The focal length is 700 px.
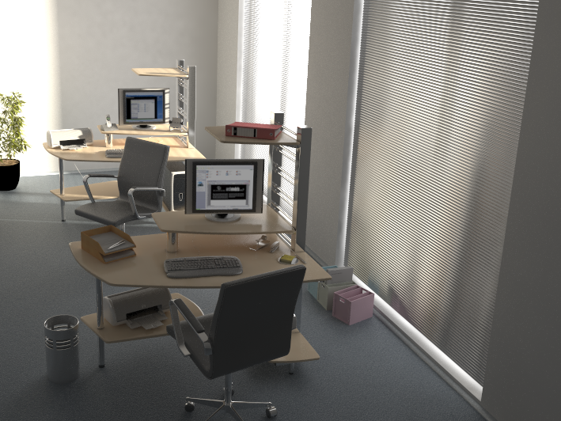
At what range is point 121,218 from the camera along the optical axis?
5.60 m

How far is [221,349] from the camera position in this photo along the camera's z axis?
3.59 metres

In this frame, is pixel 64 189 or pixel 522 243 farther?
pixel 64 189

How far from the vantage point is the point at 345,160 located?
579 centimetres

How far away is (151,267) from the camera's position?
14.1ft

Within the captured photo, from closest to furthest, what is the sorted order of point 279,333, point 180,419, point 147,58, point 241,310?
point 241,310 → point 279,333 → point 180,419 → point 147,58

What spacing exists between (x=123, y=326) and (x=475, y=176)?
239cm

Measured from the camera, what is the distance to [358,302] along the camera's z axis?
526 cm

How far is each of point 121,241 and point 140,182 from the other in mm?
1596

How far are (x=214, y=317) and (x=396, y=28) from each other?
2595mm

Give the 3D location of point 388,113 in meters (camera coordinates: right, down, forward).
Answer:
(0.79, -0.71, 5.17)

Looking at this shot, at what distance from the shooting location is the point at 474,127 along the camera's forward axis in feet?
14.0

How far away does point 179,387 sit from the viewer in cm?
439

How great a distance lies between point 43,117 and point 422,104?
516 centimetres

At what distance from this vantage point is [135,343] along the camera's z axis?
4.86m

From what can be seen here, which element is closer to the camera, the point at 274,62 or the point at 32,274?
the point at 32,274

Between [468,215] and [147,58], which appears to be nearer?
[468,215]

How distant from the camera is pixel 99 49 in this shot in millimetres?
8214

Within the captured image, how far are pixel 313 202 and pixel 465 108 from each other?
2.29 metres

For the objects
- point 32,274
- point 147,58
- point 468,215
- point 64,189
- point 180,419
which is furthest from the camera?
point 147,58

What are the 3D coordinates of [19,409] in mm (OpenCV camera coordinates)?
(-1525, 1161, 4085)

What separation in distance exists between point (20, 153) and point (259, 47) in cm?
298

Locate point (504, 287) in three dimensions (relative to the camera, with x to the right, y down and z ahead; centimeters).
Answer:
(126, 43, 405)
